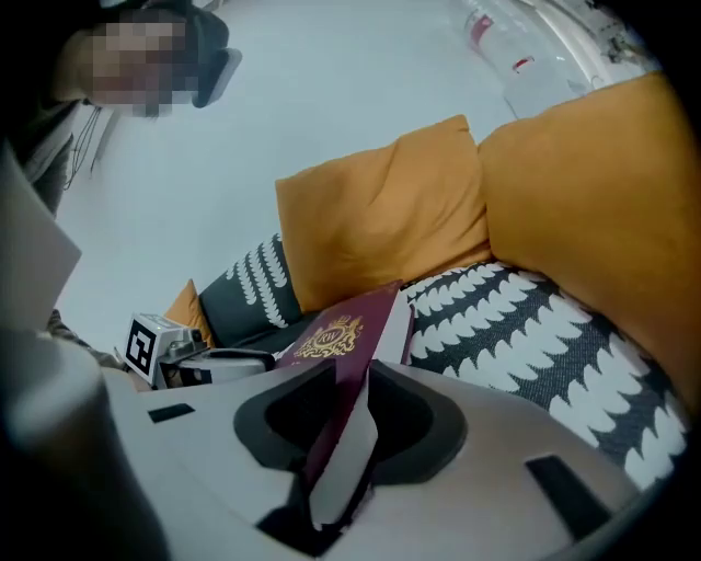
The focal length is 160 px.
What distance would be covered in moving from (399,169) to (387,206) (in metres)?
0.085

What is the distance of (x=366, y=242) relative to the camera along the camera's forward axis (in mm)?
286

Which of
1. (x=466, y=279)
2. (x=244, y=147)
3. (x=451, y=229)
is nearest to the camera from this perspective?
(x=466, y=279)

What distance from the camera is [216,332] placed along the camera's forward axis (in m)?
0.581

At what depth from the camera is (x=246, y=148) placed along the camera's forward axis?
0.461 meters

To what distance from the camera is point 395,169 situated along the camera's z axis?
27.7 cm

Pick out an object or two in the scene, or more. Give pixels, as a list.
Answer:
- book (338,341)

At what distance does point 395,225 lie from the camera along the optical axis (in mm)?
271

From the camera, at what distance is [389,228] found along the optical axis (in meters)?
0.273

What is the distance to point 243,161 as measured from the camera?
47.7 centimetres

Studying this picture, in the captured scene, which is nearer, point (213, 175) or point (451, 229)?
point (451, 229)

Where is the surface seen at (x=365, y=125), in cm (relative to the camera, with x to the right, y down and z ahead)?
(4.4, -52.7, 44.4)

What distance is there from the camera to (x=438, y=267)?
0.259 metres

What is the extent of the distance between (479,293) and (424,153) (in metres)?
0.267

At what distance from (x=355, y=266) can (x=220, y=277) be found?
22.81 inches

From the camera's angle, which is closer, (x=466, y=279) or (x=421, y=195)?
(x=466, y=279)

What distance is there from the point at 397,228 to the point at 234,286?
57.0cm

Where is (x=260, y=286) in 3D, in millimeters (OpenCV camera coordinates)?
(-296, 23, 491)
